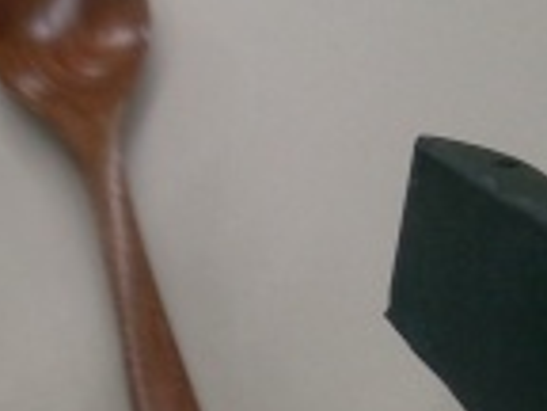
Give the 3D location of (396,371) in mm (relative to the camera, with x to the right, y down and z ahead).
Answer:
(23, 32, 170)

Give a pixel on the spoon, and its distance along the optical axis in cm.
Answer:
(119, 211), 17.5 cm

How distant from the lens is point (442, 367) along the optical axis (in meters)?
0.11

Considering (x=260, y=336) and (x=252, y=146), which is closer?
(x=260, y=336)

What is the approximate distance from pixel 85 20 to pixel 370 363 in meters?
0.10

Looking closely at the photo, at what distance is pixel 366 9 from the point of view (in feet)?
0.71

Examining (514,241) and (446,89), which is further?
(446,89)

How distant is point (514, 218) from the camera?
0.314ft

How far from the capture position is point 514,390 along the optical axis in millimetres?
95

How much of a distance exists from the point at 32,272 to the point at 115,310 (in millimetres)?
20

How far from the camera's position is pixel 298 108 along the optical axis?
0.654ft

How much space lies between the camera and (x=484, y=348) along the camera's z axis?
0.10 m

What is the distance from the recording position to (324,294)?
0.576 ft

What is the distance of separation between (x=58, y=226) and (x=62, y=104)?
2.8 centimetres

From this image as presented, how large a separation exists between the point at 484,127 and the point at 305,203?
0.05 m

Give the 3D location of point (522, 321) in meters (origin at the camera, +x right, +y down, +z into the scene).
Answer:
(0.025, 0.012, 0.094)

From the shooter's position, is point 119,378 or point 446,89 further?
point 446,89

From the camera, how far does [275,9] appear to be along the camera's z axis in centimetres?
21.4
